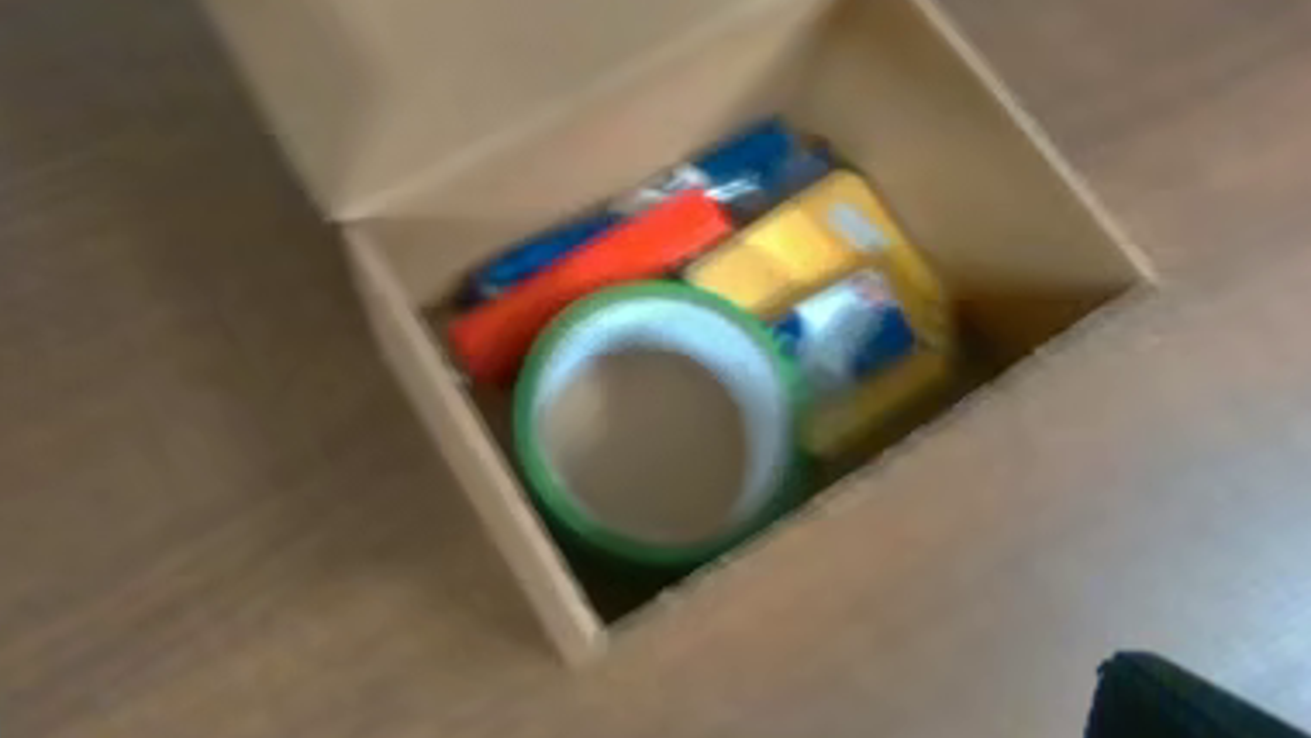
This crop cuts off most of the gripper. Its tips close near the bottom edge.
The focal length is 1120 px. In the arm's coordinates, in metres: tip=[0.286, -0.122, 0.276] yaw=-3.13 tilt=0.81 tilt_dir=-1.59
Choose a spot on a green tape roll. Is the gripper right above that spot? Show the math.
Green tape roll: at (664, 394)
Where the gripper would land: (524, 727)
Gap right in the picture ≈ 0.048 m
Gap up in the picture ≈ 0.111 m
Picture right, in the arm's axes = (cos(yaw), sin(yaw)) = (cos(-3.13), sin(-3.13)) = (-1.000, -0.012)
Picture up, in the arm's axes = (-sin(yaw), cos(yaw)) = (0.012, -1.000)
Move = gap right × picture right + gap up × picture up = 0.048 × (-1.000, -0.012) + 0.111 × (0.012, -1.000) = (-0.047, -0.112) m
Goal = tip + move = (0.286, -0.122) + (-0.047, -0.112) = (0.239, -0.234) m
Length of the move = √((-0.047)² + (-0.112)²) = 0.121 m
Lined up (within 0.02 m)? 0.121 ≥ 0.02, so no
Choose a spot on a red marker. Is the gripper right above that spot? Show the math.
Red marker: at (677, 229)
Where the gripper would land: (524, 727)
Gap right in the picture ≈ 0.050 m
Gap up in the picture ≈ 0.160 m
Picture right, in the arm's axes = (cos(yaw), sin(yaw)) = (cos(-3.13), sin(-3.13)) = (-1.000, -0.012)
Picture up, in the arm's axes = (-sin(yaw), cos(yaw)) = (0.012, -1.000)
Move = gap right × picture right + gap up × picture up = 0.050 × (-1.000, -0.012) + 0.160 × (0.012, -1.000) = (-0.048, -0.161) m
Goal = tip + move = (0.286, -0.122) + (-0.048, -0.161) = (0.238, -0.283) m
Length of the move = √((-0.048)² + (-0.161)²) = 0.168 m
Lined up (within 0.02 m)? 0.168 ≥ 0.02, so no
